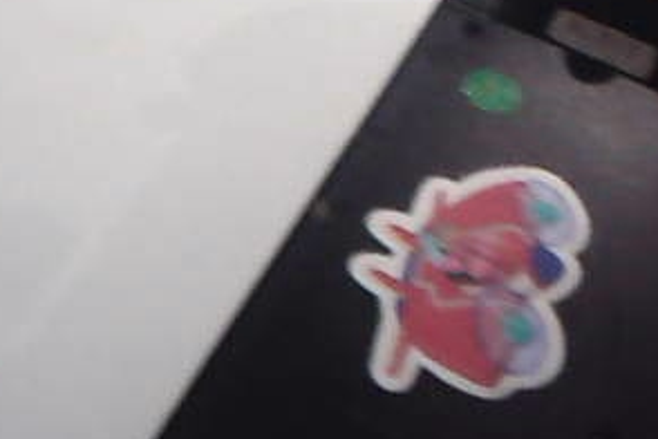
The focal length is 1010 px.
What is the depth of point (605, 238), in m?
0.171
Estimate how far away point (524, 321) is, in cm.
16.0
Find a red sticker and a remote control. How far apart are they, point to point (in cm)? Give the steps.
Red sticker: pixel (471, 281), depth ≈ 16.3 cm
Remote control: pixel (538, 379), depth ≈ 15.4 cm
Difference in the image plane ≈ 1.5 cm
Depth difference = 16.3 − 15.4 = 0.9 cm
Distance = √(difference in the image plane² + depth difference²) = √(1.5² + 0.9²) = 1.7 cm
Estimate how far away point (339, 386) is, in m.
0.148
